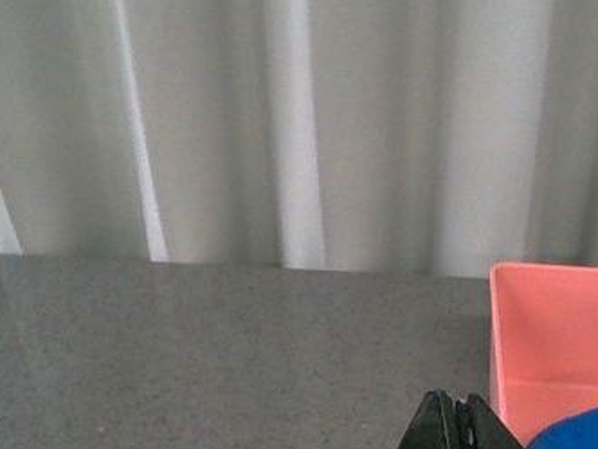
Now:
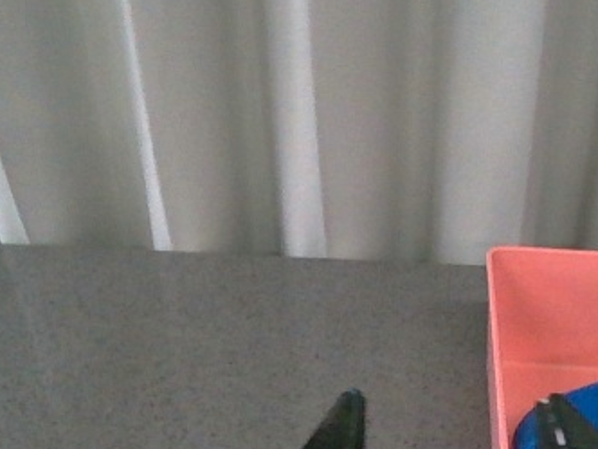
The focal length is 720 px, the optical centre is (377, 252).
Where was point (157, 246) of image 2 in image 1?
[153, 257]
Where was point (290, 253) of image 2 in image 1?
[289, 265]
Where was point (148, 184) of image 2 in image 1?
[144, 194]
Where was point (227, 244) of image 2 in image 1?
[225, 254]
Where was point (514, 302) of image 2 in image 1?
[517, 319]
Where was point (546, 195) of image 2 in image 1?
[550, 207]
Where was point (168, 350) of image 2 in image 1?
[163, 366]
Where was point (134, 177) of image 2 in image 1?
[129, 187]
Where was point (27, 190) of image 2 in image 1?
[21, 199]
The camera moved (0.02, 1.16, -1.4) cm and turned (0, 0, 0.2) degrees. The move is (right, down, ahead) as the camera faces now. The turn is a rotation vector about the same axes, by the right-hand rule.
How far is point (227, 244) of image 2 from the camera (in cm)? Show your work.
Match in image 1: (225, 254)
Lens distortion: small
Corrected for the turn = (225, 254) rotated by (0, 0, -0.2) degrees = (225, 255)
Parallax in y = 255 - 244 = 11 px
Pixels from centre = 255 - 252 = 3 px
Depth = (focal length · move down - pixels from centre · move ahead) / parallax = (720 · 1.16 - 3 · (-1.4)) / 11 = (835.2 - (-4.2)) / 11 = 839.4 / 11 = 76.3 cm
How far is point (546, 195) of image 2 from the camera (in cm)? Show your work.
Match in image 1: (550, 207)
Lens distortion: small
Corrected for the turn = (550, 207) rotated by (0, 0, -0.2) degrees = (550, 206)
Parallax in y = 206 - 195 = 11 px
Pixels from centre = 206 - 252 = -46 px
Depth = (focal length · move down - pixels from centre · move ahead) / parallax = (720 · 1.16 - (-46) · (-1.4)) / 11 = (835.2 - 64.4) / 11 = 770.8 / 11 = 70.1 cm
